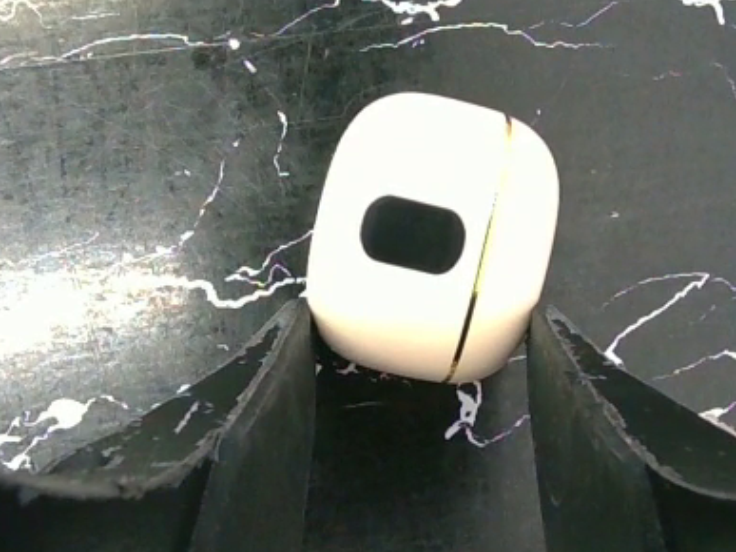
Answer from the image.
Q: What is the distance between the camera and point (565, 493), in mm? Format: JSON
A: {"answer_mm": 107}
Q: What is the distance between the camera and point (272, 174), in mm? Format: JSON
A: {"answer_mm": 153}
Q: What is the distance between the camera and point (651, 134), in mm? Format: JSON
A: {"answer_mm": 160}
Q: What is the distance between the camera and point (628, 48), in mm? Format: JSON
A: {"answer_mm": 158}
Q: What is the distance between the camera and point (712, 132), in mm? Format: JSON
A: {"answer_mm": 162}
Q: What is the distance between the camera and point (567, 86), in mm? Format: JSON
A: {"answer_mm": 157}
